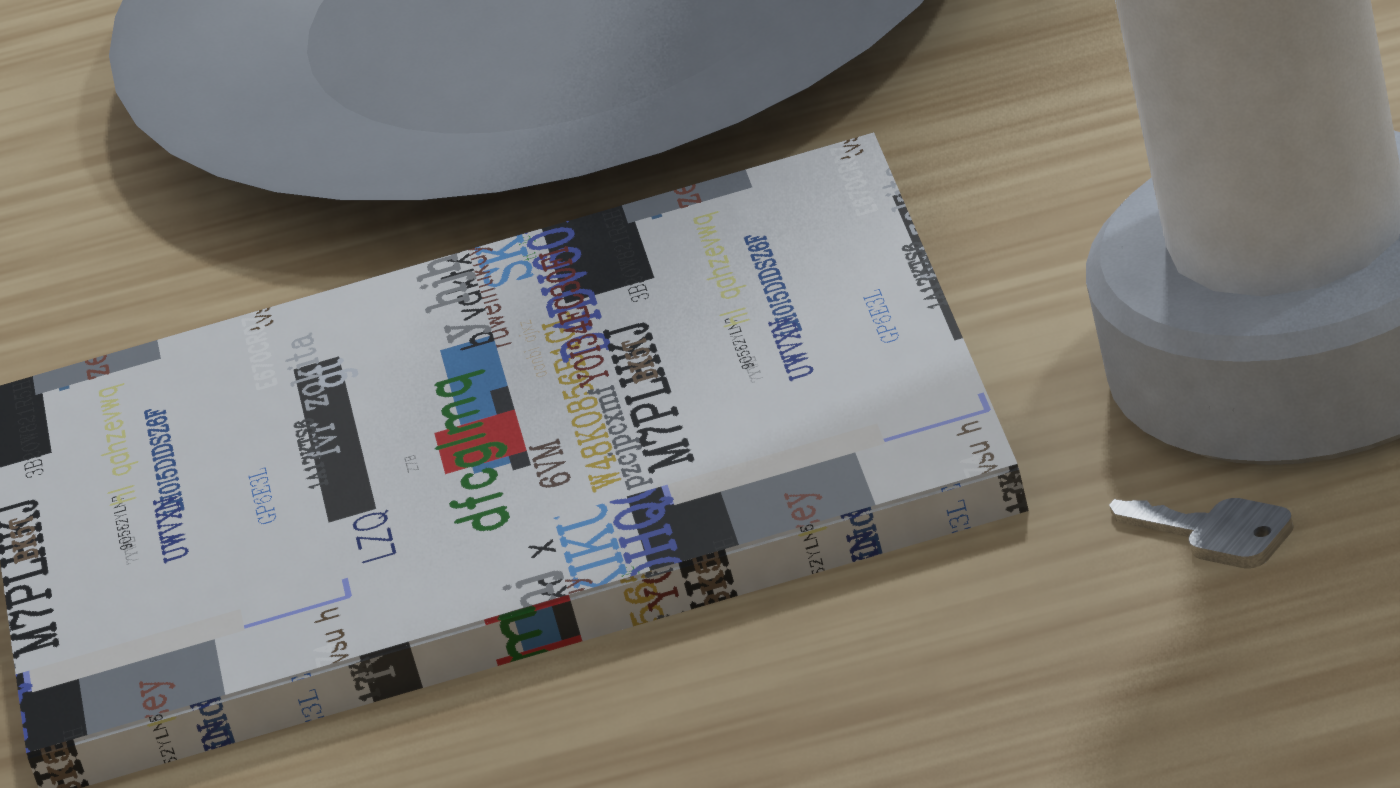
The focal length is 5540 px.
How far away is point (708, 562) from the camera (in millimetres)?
1227

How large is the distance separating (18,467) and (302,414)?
0.07 m

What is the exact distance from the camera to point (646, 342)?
1304mm

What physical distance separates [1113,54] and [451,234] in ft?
0.56

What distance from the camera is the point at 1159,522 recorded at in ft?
3.99

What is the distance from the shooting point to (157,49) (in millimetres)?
1471

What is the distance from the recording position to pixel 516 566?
4.067 ft

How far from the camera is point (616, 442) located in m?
1.27

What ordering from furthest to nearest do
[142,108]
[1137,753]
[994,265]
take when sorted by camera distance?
[142,108] → [994,265] → [1137,753]

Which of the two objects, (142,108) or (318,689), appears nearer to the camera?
(318,689)

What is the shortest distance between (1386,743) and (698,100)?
1.067ft

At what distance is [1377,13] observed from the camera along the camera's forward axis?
137.8 centimetres

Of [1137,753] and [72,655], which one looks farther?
[72,655]

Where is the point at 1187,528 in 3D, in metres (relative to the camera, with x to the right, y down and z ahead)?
(0.107, 0.029, 1.212)

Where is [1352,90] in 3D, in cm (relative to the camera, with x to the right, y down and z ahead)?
(14.2, -6.6, 120.3)

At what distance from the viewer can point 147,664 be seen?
124.0cm

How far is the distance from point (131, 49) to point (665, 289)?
21.7cm
